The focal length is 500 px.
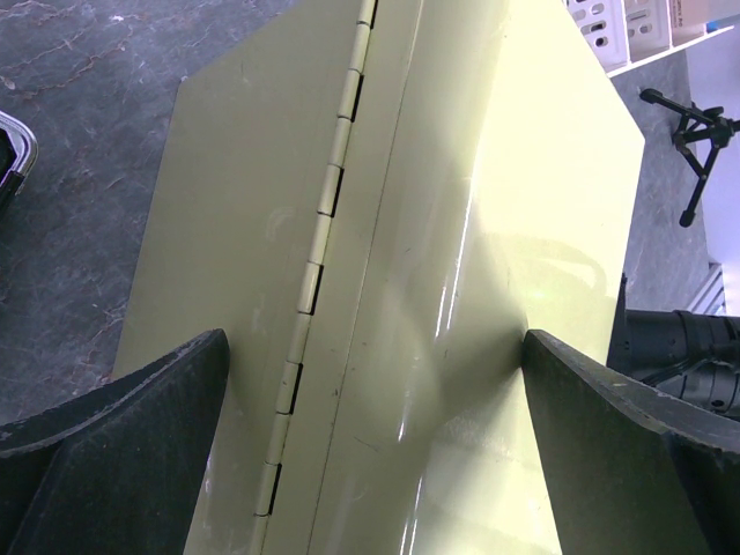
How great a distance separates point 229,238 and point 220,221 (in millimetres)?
13

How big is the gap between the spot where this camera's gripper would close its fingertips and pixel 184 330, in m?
0.080

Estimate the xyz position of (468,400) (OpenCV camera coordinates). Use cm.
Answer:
(2.5, 3.1, 12.5)

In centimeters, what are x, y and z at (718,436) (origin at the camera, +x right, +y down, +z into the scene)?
(5.0, 2.3, 7.0)

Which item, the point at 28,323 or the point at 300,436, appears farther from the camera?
the point at 28,323

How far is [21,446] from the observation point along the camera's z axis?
0.067 metres

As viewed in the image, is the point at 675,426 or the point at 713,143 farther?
the point at 713,143

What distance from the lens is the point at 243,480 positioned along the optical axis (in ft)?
0.424

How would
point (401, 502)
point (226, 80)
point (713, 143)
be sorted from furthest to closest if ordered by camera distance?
1. point (713, 143)
2. point (226, 80)
3. point (401, 502)

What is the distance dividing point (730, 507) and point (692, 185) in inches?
30.74

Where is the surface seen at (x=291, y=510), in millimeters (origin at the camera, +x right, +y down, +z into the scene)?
(-18, 55, 117)

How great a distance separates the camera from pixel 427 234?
0.375 ft

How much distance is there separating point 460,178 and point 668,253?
67.1cm

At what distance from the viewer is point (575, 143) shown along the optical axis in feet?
0.505

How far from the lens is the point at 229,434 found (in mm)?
140

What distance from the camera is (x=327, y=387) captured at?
118mm

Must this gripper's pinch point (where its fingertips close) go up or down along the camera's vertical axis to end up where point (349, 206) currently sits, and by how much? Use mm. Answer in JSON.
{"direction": "up", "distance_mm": 37}

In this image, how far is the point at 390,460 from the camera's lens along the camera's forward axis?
0.366 feet

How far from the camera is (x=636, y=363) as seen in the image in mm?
273

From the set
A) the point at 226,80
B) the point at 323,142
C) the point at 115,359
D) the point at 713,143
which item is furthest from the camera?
the point at 713,143

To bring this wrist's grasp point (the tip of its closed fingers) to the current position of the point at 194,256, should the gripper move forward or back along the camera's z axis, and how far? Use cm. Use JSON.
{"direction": "forward", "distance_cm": 4.4}

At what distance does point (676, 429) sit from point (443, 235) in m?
0.060

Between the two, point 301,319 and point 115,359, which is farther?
point 115,359

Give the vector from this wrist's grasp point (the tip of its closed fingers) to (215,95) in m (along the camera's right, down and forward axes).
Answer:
(-0.067, -0.097, 0.065)

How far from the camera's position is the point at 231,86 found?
0.656ft

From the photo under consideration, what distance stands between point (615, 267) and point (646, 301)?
517 mm

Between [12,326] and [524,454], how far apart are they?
228mm
